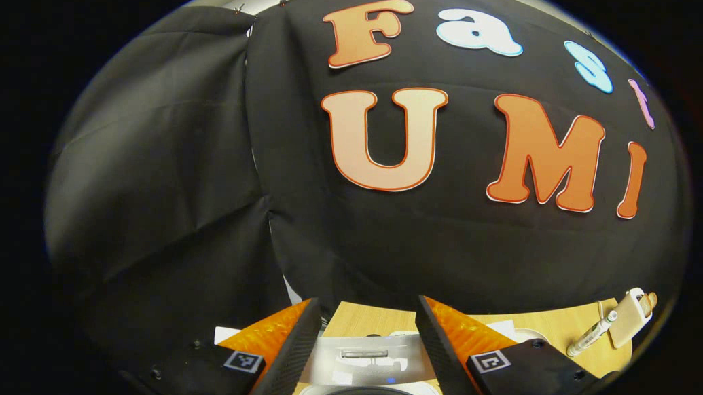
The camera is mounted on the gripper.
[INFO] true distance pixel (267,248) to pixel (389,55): 797 millimeters
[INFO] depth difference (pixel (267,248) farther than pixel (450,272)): 193 millimeters
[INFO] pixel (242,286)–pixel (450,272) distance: 675 millimeters
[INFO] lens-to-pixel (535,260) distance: 425 millimeters
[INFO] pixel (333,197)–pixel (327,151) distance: 155 millimeters
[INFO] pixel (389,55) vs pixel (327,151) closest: Pixel (389,55)
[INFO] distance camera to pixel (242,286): 618 millimeters
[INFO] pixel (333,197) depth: 644 millimeters
